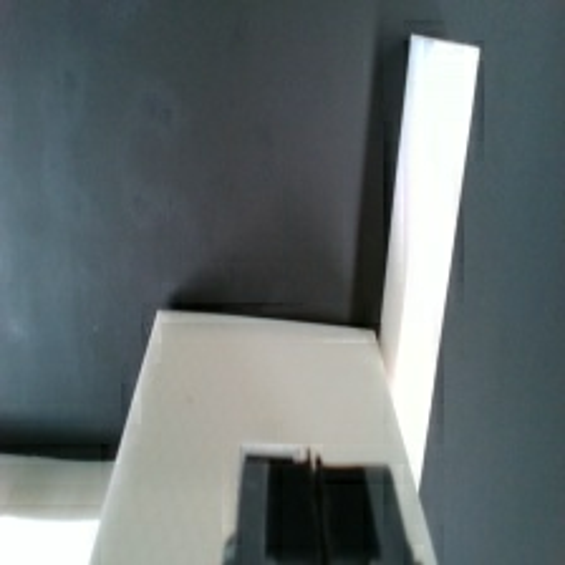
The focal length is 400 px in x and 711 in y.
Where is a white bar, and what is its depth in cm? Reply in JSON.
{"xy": [442, 74], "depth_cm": 17.4}
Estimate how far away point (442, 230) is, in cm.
18.7
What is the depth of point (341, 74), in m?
0.200
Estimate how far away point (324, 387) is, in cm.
14.3
